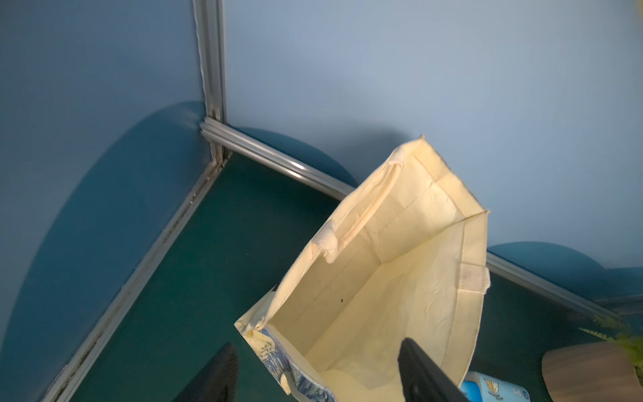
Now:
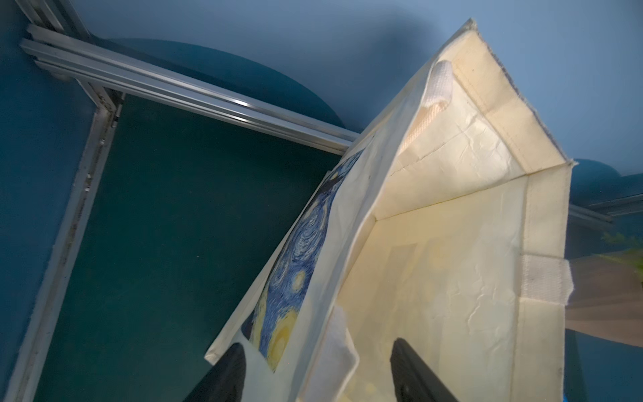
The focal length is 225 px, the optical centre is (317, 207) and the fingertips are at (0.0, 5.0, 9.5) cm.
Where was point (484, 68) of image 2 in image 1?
[432, 157]
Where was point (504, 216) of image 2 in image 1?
[452, 242]
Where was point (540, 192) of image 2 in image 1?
[471, 227]
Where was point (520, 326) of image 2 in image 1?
[457, 307]
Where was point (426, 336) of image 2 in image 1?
[399, 323]
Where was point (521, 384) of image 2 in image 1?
[453, 342]
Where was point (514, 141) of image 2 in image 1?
[456, 198]
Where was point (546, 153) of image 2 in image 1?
[472, 205]
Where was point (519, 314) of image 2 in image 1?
[457, 300]
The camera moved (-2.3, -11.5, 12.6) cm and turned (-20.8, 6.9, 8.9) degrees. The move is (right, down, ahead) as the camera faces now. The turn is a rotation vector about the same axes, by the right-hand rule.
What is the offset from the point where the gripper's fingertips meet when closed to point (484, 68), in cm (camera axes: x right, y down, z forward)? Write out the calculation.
In image 1: (432, 157)
Lens distortion: small
With the camera's turn undone = (432, 157) rotated by (20.8, -6.9, -8.9) degrees = (400, 47)
Disparity in x = 400 - 484 = -84 px
Pixels from centre = 400 - 317 = 83 px
Depth = (focal length × move right - pixels from centre × move ahead) / disparity = (225 × (-2.3) - 83 × 12.6) / (-84) = (-517.5 - 1045.8) / (-84) = -1563.3 / (-84) = 18.6 cm
Right of the camera ≈ 13.8 cm
Down from the camera ≈ -10.7 cm
Offset = (right, down, depth) - fingertips = (13.8, -10.7, 18.6) - (0.0, 5.0, 9.5) = (13.8, -15.7, 9.1) cm
Would the fingertips close on that exact spot? no
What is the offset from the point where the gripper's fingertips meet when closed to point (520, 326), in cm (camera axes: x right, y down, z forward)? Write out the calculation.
In image 1: (457, 307)
Lens distortion: small
With the camera's turn undone = (457, 307) rotated by (20.8, -6.9, -8.9) degrees = (420, 199)
Disparity in y = 199 - 326 = -127 px
Pixels from centre = 199 - 207 = -8 px
Depth = (focal length × move down - pixels from centre × move ahead) / disparity = (225 × (-11.5) - (-8) × 12.6) / (-127) = (-2587.5 - (-100.8)) / (-127) = -2486.7 / (-127) = 19.6 cm
Right of the camera ≈ 17.8 cm
Down from the camera ≈ 9.7 cm
Offset = (right, down, depth) - fingertips = (17.8, 9.7, 19.6) - (0.0, 5.0, 9.5) = (17.8, 4.7, 10.1) cm
Would the fingertips close on that exact spot? no
